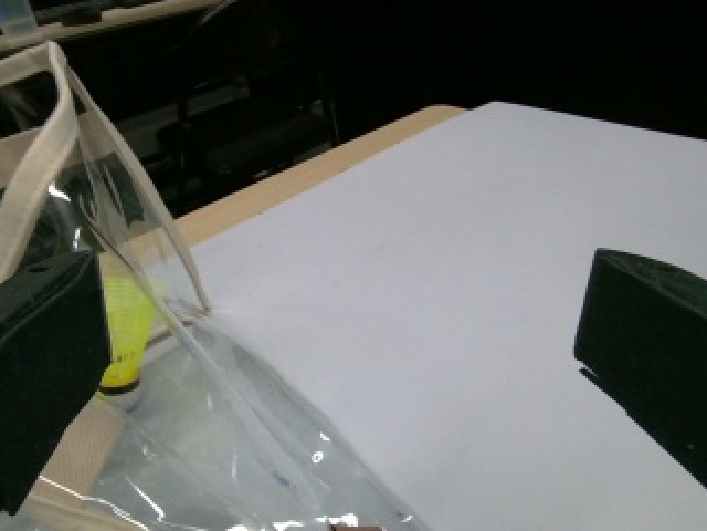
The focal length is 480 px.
distance from the shuttlecock at (127, 337) to the surface at (575, 441), in meters? Leave out the unit. (Use 'unknown' if it's out of view.)
Answer:
0.259
Between the surface at (394, 222) and the surface at (222, 355), what's closest to the camera?
Answer:
surface at (222, 355)
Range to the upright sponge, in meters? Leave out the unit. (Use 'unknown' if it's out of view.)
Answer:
unknown
